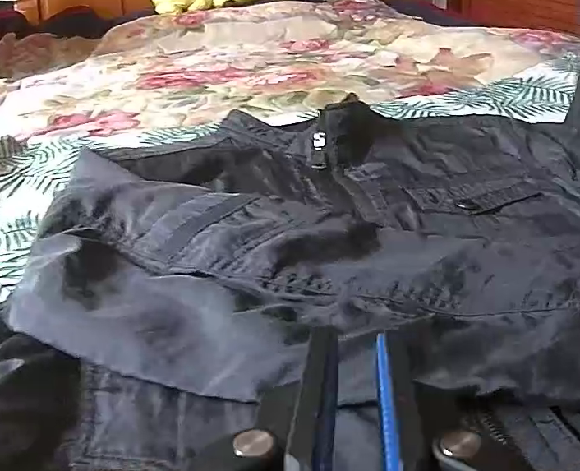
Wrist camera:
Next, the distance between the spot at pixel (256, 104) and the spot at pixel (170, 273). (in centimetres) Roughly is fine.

Close to 45 cm.

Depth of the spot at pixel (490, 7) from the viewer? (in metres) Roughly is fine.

About 1.40 m.

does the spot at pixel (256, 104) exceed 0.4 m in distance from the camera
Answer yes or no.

Yes

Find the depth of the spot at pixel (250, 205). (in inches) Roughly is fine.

Around 14 in.

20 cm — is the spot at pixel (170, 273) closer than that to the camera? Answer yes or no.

No

